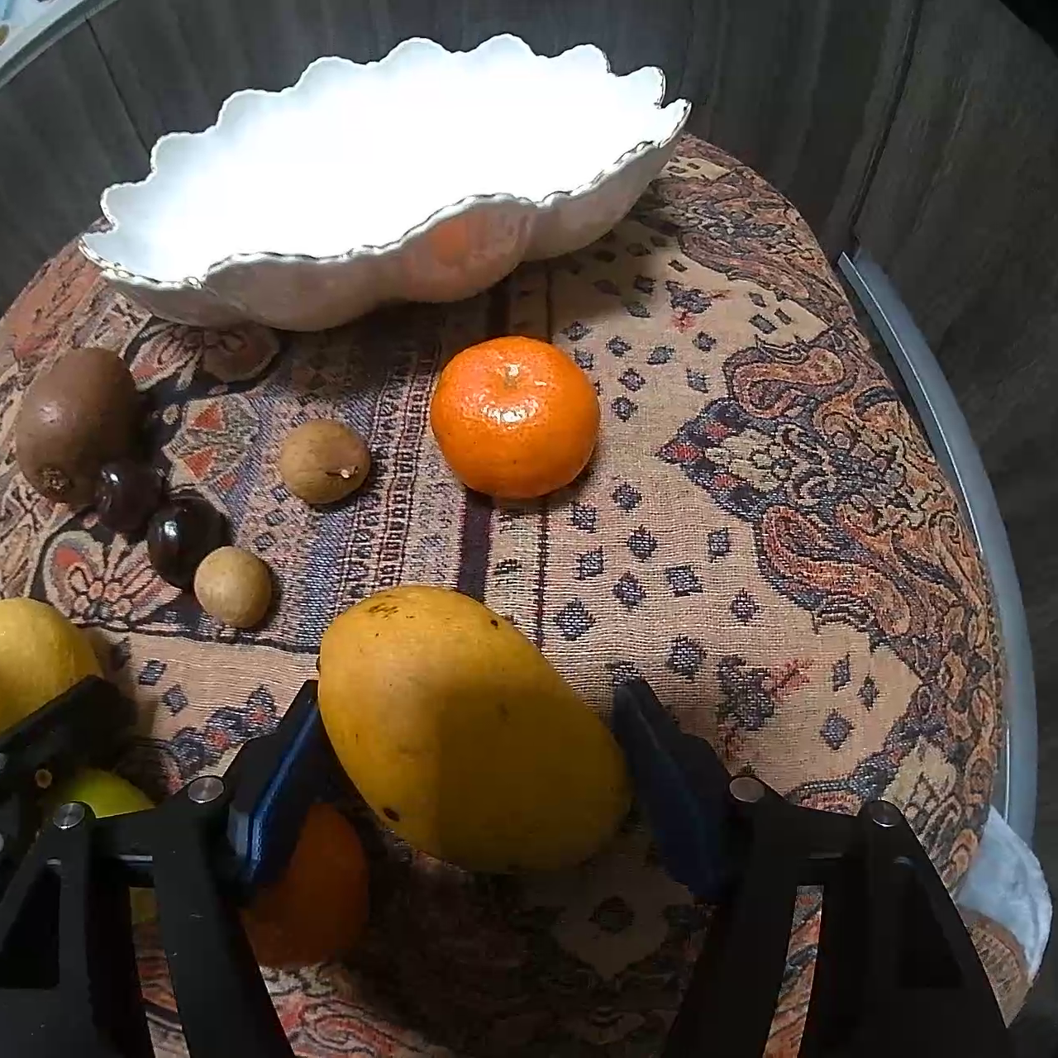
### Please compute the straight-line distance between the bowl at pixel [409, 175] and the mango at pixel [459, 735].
277 millimetres

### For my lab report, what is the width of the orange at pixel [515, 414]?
42 millimetres

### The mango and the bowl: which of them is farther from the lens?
The bowl

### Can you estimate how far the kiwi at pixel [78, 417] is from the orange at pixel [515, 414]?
151 millimetres

